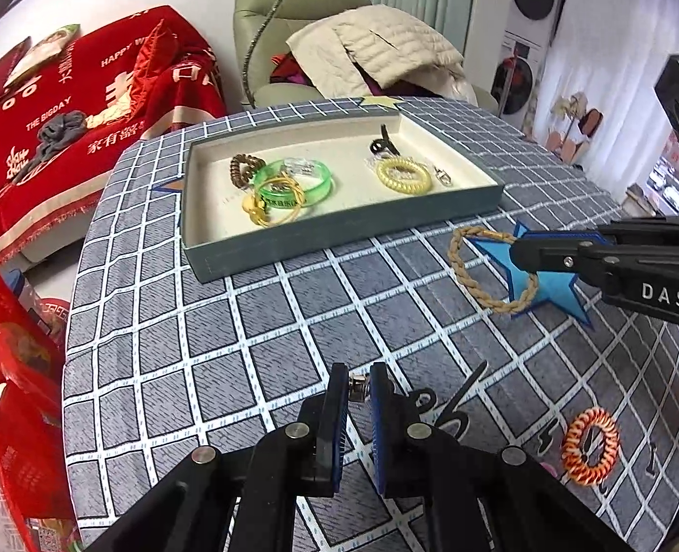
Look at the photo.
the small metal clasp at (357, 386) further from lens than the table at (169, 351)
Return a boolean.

False

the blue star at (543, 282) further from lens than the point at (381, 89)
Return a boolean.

False

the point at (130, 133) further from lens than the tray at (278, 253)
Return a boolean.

True

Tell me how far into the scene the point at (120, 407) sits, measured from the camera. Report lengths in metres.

0.142 metres

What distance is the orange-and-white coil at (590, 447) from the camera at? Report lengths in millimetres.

123 millimetres

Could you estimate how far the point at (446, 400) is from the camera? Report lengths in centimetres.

15.7 centimetres

